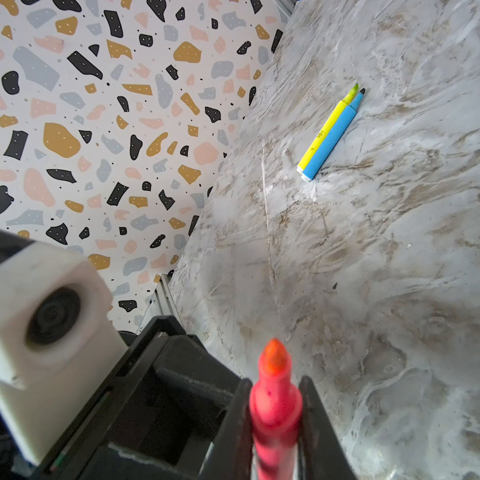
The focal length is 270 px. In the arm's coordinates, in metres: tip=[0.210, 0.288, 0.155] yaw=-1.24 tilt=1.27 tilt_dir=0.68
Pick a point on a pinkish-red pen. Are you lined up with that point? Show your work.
Pinkish-red pen: at (276, 399)
Going straight down, the gripper lands at: (438, 417)
Gap right in the image ≈ 0.024 m, after correcting for the viewing angle (in raw pixels, the point is left of the landing spot)
Gap up in the image ≈ -0.007 m, after correcting for the viewing angle (in raw pixels, the point is above the landing spot)
Image right, in the arm's axes = (cos(yaw), sin(yaw)) = (cos(-1.24), sin(-1.24)) = (0.325, -0.946)
Image up, in the arm's axes = (-sin(yaw), cos(yaw)) = (0.946, 0.325)
Move = gap right × image right + gap up × image up = 0.024 × (0.325, -0.946) + (-0.007) × (0.946, 0.325) = (0.001, -0.025) m
New position = tip + move = (0.210, 0.288) + (0.001, -0.025) = (0.211, 0.263) m
Length of the move = √(0.001² + (-0.025)²) = 0.025 m
Lined up (within 0.02 m)? 0.025 ≥ 0.02, so no
